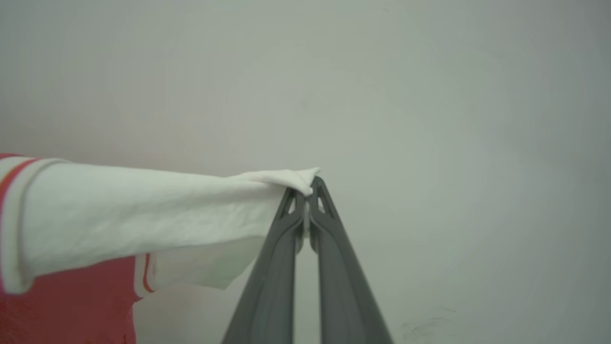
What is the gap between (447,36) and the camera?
31.4 cm

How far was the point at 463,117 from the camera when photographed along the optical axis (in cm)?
30.4

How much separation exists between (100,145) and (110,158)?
0.02 meters

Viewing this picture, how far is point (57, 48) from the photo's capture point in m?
0.27

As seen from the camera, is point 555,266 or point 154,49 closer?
point 154,49

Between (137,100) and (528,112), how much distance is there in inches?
20.11

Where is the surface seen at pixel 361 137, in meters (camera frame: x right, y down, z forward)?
(0.075, -0.041, 0.307)

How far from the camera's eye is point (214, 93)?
0.946 ft

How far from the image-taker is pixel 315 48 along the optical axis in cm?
31.9

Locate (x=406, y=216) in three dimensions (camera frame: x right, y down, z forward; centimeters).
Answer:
(15.4, 7.1, 34.6)

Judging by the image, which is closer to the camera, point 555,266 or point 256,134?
point 256,134

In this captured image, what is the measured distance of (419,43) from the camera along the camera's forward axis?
1.042 feet

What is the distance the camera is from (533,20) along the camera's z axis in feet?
0.99

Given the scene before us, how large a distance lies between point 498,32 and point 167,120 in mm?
459

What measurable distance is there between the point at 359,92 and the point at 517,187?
27.7 centimetres

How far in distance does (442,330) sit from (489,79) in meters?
0.44

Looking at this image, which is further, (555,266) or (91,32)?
(555,266)

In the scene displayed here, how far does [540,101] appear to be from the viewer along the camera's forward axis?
0.31 m

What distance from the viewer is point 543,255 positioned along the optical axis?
1.239ft

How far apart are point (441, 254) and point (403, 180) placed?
0.498 ft

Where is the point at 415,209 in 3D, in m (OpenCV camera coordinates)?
(0.165, 0.059, 0.343)
